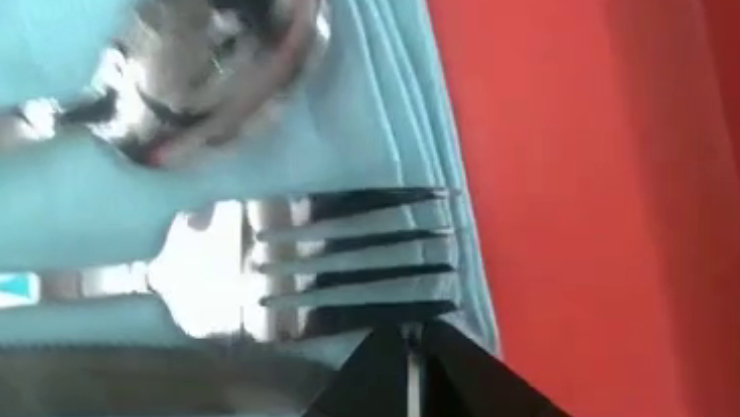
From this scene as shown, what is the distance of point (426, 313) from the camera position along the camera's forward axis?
4.99 inches

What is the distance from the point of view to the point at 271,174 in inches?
5.30

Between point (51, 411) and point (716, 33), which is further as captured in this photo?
point (51, 411)

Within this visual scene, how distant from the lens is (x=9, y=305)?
0.142 m

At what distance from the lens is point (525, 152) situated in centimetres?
12.3

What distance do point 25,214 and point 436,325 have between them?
3.83 inches

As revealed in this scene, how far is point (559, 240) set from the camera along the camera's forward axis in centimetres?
12.2

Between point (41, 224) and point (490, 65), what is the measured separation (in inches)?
4.00

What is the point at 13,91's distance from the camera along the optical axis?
14.2 cm

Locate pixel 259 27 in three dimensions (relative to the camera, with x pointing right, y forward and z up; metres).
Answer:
(-0.022, 0.131, 0.036)

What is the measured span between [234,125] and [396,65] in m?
0.035

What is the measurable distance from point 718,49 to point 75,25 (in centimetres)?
12.8

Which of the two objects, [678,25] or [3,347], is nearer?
[678,25]

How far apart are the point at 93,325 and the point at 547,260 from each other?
9.6 centimetres

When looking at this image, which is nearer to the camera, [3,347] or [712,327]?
[712,327]

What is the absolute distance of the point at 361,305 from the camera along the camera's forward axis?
0.130m

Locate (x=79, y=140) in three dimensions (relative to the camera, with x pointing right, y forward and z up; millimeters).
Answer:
(-63, 140, 15)

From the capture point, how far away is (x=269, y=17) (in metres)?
0.131

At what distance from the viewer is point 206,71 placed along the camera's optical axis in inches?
5.23

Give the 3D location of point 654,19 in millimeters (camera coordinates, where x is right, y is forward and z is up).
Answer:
(51, 120, 34)
